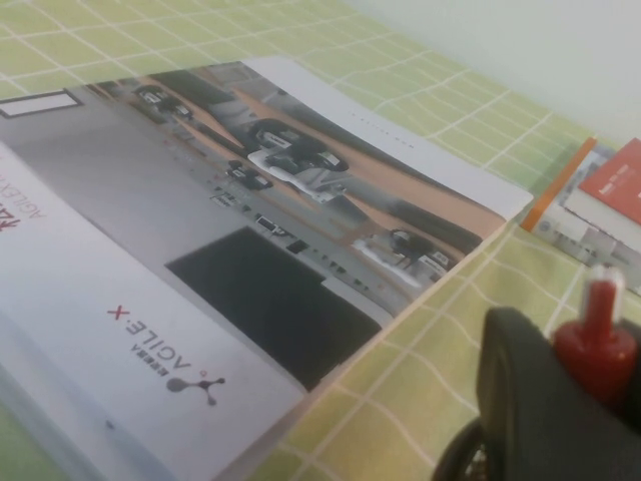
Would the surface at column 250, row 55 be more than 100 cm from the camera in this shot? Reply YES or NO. NO
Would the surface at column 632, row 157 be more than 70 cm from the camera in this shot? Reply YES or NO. NO
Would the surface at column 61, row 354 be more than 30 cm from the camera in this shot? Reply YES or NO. NO
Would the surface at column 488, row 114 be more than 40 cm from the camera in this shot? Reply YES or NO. YES
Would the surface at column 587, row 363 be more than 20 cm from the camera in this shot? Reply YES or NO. NO
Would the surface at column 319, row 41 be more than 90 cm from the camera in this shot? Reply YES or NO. NO
